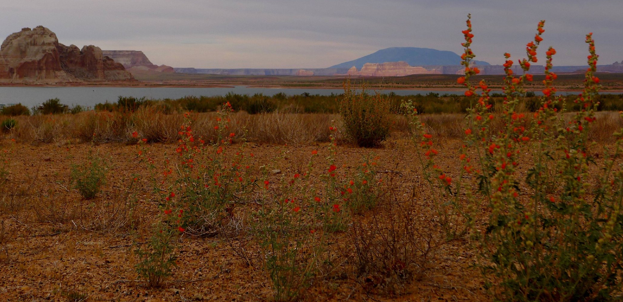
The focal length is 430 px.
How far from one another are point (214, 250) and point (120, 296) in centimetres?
87

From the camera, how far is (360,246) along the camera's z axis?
9.98 ft

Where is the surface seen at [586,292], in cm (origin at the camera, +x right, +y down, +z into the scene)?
(147, 76, 229)

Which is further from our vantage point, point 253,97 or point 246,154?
point 253,97

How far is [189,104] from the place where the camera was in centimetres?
1775

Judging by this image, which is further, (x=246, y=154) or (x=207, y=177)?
(x=246, y=154)

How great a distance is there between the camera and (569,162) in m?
2.09

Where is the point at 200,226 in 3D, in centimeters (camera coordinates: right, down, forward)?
(-98, 67, 380)

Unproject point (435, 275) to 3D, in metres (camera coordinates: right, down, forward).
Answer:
(0.79, 0.79, 2.74)

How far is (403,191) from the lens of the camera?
4794 mm

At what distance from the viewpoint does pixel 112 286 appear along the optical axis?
107 inches

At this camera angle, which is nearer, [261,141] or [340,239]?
[340,239]

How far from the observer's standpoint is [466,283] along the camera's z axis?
8.75ft

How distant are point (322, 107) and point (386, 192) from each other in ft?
41.1

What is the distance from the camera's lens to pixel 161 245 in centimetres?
278

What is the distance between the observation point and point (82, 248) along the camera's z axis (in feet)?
11.0

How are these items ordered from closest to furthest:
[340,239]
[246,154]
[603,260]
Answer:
[603,260]
[340,239]
[246,154]

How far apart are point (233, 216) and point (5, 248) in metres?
1.74

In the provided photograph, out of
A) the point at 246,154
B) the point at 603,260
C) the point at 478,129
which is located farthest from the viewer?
the point at 246,154

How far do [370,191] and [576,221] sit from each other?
8.13 feet

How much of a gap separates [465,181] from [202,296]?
339 centimetres

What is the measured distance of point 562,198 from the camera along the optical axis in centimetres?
210

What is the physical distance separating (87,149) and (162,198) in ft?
17.9
